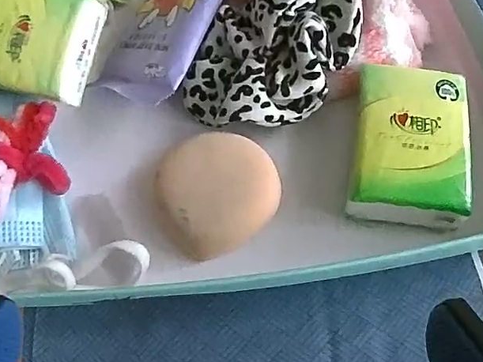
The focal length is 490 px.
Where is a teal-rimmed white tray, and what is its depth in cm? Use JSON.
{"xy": [317, 186], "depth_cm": 19.4}
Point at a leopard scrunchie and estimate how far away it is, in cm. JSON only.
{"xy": [275, 54], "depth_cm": 19.3}
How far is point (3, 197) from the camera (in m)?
0.18
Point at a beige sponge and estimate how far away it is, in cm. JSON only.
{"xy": [217, 194], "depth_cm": 18.2}
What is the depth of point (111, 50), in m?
0.23
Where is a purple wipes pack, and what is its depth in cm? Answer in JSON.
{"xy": [176, 19], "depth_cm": 20.3}
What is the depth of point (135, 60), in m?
0.21
